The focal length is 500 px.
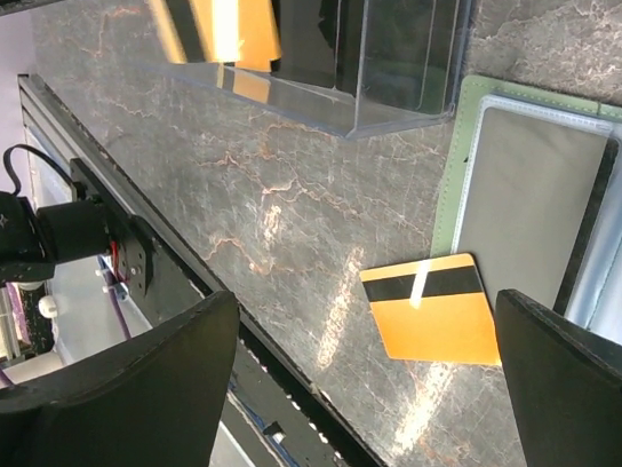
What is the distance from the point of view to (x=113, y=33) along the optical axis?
468mm

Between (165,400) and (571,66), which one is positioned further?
(571,66)

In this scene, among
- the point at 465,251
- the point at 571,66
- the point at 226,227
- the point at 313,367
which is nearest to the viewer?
the point at 571,66

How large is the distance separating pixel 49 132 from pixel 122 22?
1.004ft

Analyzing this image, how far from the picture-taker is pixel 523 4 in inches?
7.04

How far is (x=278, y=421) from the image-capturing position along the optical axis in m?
0.405

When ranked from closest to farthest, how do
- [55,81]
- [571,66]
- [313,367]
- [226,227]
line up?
[571,66] < [313,367] < [226,227] < [55,81]

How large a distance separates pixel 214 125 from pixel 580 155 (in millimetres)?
269

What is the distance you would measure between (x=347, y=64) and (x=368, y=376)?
7.14 inches

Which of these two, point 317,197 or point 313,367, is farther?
point 313,367

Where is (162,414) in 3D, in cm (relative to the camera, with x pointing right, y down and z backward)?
(-2.8, 3.5, -9.9)

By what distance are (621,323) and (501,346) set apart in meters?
0.062

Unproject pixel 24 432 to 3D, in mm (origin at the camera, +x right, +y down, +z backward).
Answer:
(-34, 24, -62)

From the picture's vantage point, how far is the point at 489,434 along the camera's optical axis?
0.781ft

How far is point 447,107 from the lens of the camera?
21.0 centimetres

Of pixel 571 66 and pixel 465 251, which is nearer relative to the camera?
pixel 571 66

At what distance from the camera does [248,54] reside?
27.8 centimetres

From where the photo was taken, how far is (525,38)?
0.181m

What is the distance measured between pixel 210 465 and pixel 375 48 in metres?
0.472

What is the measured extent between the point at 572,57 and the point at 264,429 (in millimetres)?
359

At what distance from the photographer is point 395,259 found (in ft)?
0.859

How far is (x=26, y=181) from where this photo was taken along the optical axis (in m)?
0.824

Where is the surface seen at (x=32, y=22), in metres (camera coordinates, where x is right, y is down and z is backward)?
(-0.330, -0.253, -0.639)
